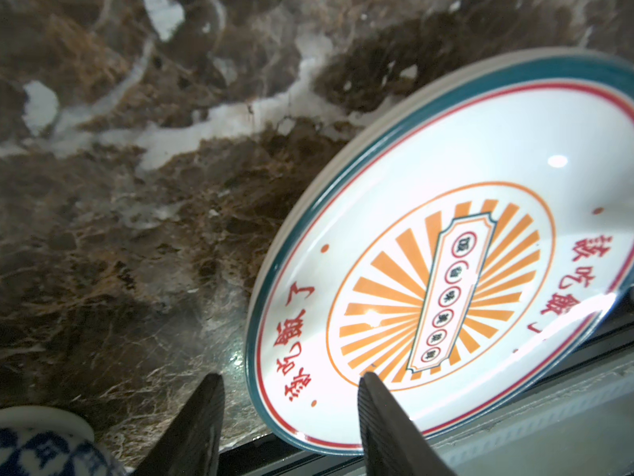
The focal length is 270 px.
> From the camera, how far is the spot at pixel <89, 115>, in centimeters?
around 6.5 cm
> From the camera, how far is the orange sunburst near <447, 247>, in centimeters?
around 11.3 cm
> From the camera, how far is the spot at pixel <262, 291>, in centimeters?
around 8.1 cm
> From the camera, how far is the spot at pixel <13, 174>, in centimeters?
around 6.5 cm
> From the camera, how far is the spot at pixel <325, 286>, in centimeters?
around 9.9 cm
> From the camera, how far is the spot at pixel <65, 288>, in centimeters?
around 8.3 cm
